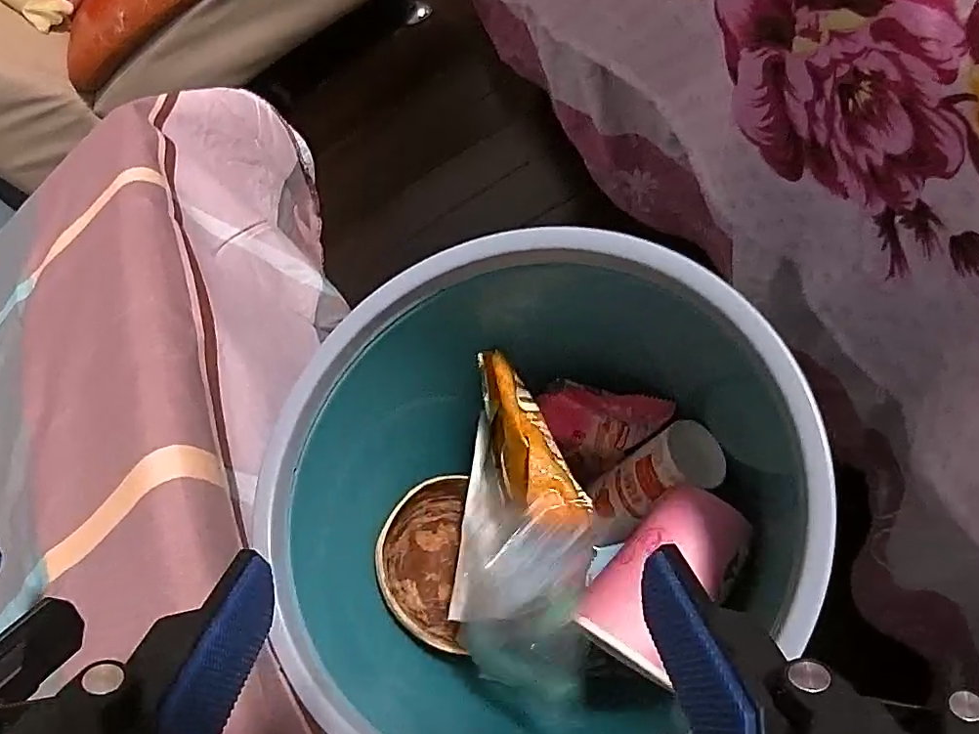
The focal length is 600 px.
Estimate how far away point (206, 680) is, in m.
0.081
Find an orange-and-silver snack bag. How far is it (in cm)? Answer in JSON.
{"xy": [517, 458], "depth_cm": 29.7}
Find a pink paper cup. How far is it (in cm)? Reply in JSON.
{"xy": [700, 528], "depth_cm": 25.8}
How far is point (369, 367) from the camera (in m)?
0.283
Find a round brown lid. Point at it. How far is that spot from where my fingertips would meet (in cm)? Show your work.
Where the fingertips would meet: pixel (464, 570), depth ≈ 12.9 cm
Round brown lid: pixel (424, 545), depth ≈ 33.3 cm
Forward = object depth - fingertip depth = 33.3 - 12.9 = 20.4 cm
Right of the fingertips ≈ -2.1 cm
Down from the fingertips ≈ 4.3 cm
Distance = sqrt(forward^2 + right^2 + down^2) = sqrt(20.4^2 + (-2.1)^2 + 4.3^2) = 21.0 cm
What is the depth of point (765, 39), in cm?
17.2
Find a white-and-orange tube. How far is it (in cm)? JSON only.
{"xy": [653, 478], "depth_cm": 31.1}
